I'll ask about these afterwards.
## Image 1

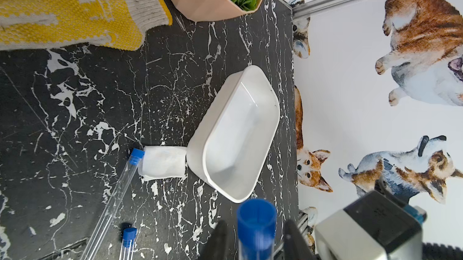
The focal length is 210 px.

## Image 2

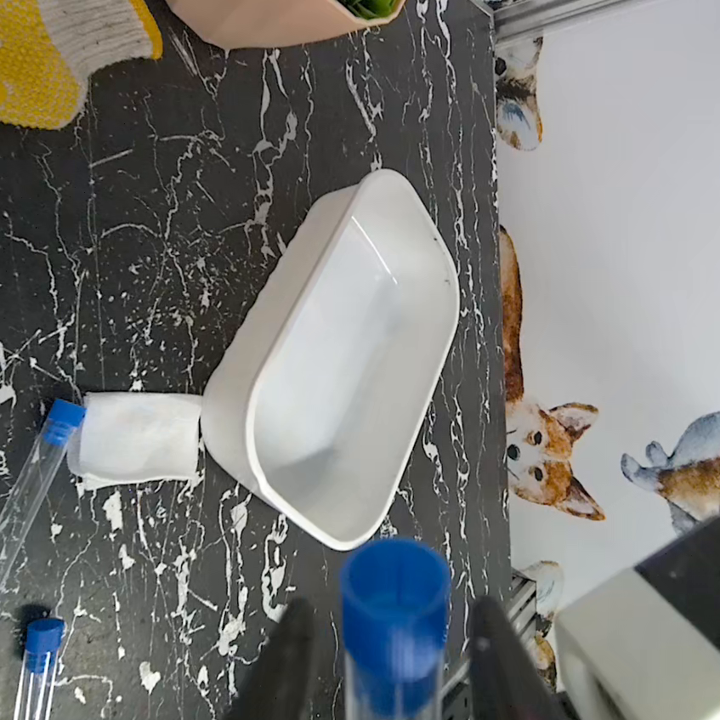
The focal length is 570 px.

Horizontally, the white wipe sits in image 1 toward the left.
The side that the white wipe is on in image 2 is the left.
